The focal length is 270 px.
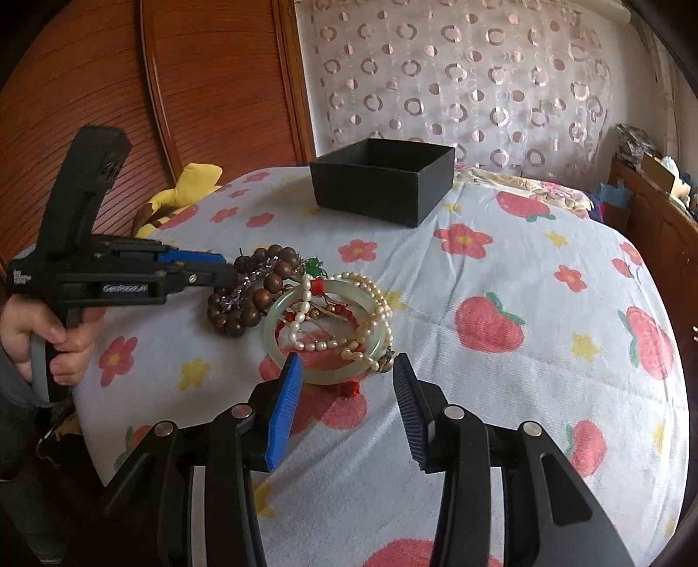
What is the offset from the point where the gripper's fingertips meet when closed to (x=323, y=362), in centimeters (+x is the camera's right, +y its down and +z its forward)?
(-1.5, 0.3, 2.2)

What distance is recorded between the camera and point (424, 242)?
226 mm

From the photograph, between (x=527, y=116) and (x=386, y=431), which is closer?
(x=386, y=431)

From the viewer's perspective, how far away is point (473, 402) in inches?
4.74

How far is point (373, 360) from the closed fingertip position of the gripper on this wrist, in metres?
0.014

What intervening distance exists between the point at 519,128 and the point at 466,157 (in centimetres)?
49.4

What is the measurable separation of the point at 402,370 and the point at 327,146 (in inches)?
95.20

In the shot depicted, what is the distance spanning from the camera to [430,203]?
0.255m

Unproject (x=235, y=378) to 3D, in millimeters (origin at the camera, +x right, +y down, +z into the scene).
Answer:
(-68, 51, 147)

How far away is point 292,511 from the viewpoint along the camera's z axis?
0.090 m

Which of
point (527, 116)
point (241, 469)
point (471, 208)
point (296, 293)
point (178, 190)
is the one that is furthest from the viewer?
point (527, 116)

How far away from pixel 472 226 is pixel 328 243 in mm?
142

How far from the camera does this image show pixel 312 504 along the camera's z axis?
0.304ft

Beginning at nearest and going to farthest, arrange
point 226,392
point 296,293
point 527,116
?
point 226,392 < point 296,293 < point 527,116

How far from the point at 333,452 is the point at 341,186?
238 mm

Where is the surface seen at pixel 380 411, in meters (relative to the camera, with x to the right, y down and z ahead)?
(0.016, 0.059, 0.125)

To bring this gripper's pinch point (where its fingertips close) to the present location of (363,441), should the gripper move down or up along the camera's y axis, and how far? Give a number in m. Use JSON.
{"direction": "down", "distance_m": 0.034}

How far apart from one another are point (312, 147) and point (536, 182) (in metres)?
1.851

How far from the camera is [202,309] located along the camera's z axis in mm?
194

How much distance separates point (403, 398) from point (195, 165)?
747 millimetres

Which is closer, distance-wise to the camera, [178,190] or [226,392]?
[226,392]

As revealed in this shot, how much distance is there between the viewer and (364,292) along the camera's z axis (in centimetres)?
17.0

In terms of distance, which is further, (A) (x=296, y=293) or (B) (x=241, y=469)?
(A) (x=296, y=293)

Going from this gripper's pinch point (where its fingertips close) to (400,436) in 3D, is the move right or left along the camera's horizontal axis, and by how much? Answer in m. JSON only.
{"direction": "right", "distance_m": 0.024}

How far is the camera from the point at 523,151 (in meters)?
1.418

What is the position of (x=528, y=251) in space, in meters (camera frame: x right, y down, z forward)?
(0.166, -0.039, 0.204)

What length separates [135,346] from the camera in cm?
17.1
